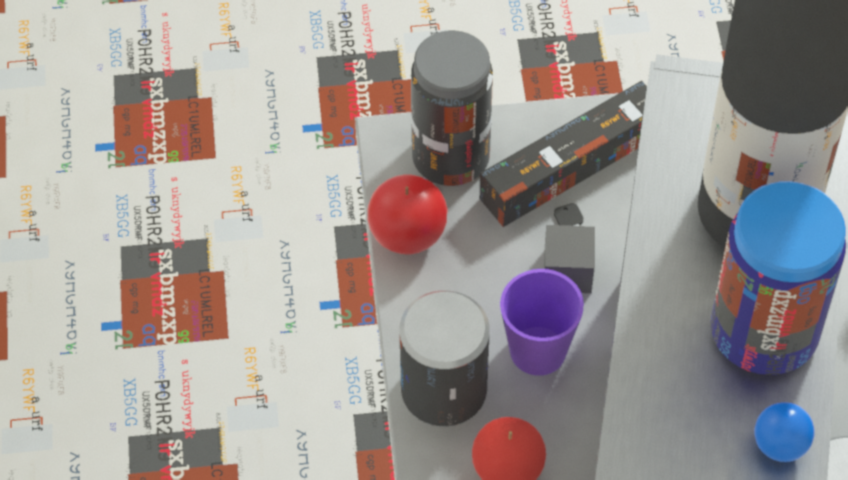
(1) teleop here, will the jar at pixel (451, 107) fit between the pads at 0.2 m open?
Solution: yes
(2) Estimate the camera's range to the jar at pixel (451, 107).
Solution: 1.87 m
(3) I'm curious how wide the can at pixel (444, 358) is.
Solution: 0.07 m
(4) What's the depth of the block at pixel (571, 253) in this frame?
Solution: 1.89 m
